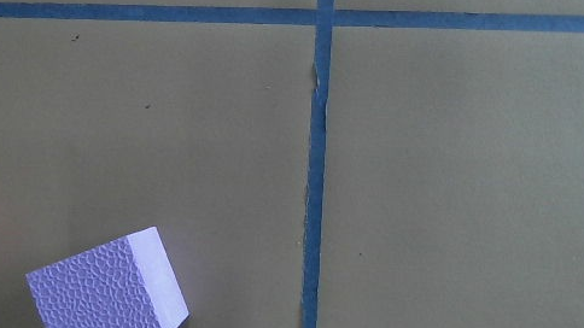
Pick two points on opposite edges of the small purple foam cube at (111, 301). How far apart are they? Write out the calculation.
True size ≈ 8.0 cm
Edge pixels: (45, 326), (175, 277)
Size in the image = √((175 - 45)² + (326 - 277)²) = 139 px
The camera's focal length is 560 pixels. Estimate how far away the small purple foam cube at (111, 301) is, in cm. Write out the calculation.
Distance = focal length · true size / size in the image = 560 · 8.0 / 139 = 32.2 cm
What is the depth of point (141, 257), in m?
0.312
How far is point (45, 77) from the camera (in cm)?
36.6
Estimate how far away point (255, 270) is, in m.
0.356
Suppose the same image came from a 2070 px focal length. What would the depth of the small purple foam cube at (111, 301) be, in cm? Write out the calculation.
Distance = focal length · true size / size in the image = 2070 · 8.0 / 139 = 119.1 cm
